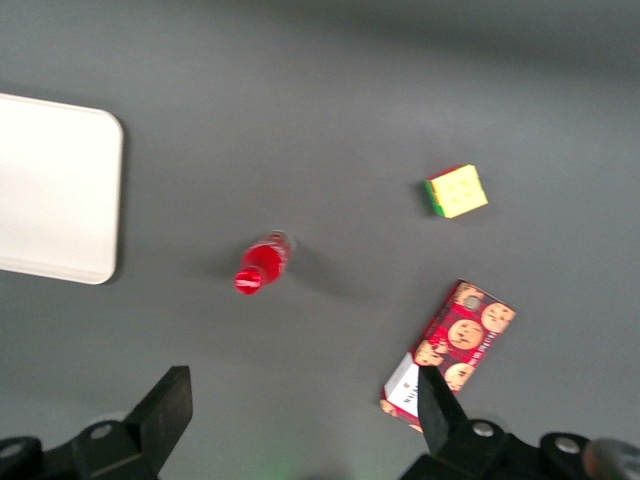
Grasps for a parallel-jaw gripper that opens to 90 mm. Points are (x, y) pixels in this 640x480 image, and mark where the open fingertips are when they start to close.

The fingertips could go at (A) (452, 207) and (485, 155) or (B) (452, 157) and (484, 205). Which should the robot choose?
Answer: B

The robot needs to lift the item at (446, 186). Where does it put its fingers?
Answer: [[447, 220], [460, 159]]

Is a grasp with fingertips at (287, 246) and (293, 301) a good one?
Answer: No

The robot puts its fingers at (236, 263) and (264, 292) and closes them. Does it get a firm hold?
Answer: Yes

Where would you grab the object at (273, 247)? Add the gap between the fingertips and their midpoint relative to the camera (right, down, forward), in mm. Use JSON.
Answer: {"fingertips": [[238, 258], [274, 284]], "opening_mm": 51, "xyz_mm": [-78, 36, 442]}

